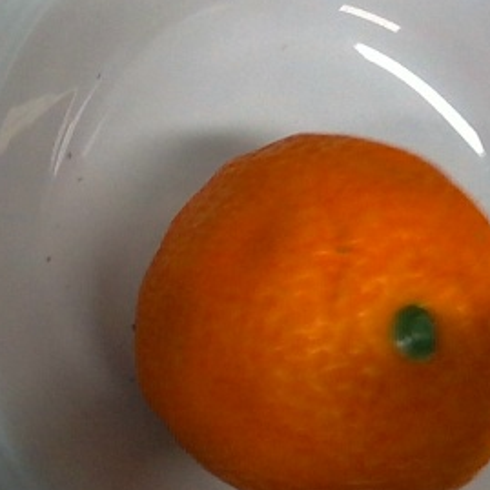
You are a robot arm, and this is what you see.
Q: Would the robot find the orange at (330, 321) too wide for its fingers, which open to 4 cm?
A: yes
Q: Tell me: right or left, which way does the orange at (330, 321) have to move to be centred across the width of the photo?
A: left
